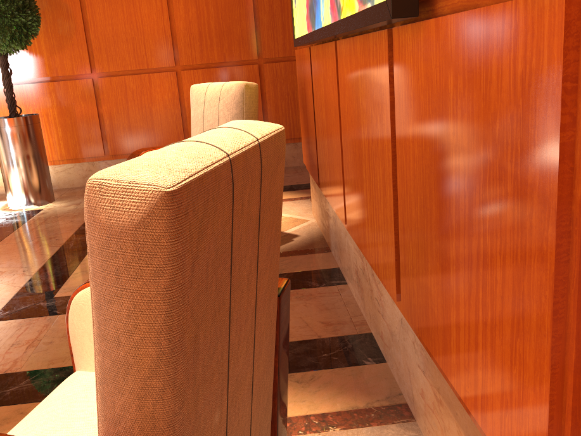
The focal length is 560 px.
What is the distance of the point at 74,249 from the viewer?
141 inches

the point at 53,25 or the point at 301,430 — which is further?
the point at 53,25

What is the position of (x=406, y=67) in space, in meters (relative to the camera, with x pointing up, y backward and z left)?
(0.35, -1.29, -0.27)

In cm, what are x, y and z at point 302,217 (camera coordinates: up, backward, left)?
(1, -391, -8)

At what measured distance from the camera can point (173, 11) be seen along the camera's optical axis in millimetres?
5218

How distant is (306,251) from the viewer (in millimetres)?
3206

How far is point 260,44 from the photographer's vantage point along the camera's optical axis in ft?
17.7

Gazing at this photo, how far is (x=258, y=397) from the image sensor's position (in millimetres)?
1141

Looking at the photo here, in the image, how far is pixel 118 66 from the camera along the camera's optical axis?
5302mm

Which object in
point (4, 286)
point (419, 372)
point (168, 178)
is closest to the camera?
point (168, 178)

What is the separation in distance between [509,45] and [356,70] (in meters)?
1.07

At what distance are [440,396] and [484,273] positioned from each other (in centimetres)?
57

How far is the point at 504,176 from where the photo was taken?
0.86 m

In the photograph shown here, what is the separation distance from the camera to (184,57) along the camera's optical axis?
5.34 meters

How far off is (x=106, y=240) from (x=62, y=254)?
312 centimetres

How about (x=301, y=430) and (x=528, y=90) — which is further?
(x=301, y=430)

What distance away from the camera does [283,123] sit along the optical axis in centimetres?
559

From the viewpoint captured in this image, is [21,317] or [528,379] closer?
[528,379]

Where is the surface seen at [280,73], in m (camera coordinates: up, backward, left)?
(1.42, -5.46, 0.09)

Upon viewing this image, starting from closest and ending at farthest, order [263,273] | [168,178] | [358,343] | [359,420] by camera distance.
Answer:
[168,178]
[263,273]
[359,420]
[358,343]

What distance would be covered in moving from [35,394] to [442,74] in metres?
1.74

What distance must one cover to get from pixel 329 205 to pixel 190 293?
240 centimetres

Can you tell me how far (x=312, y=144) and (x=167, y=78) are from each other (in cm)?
265
